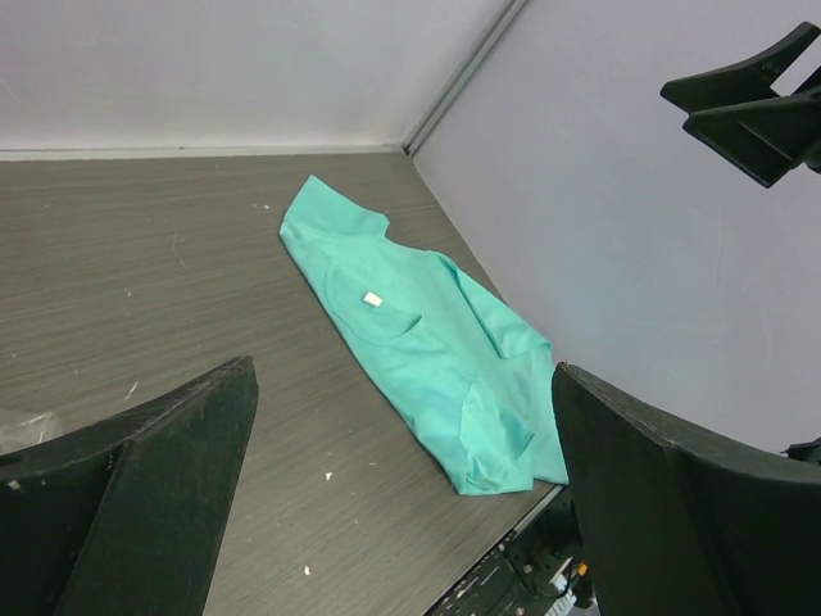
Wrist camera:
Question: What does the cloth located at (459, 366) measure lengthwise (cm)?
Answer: Roughly 62.5 cm at its longest.

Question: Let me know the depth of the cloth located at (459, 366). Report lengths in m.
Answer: Maybe 0.814 m.

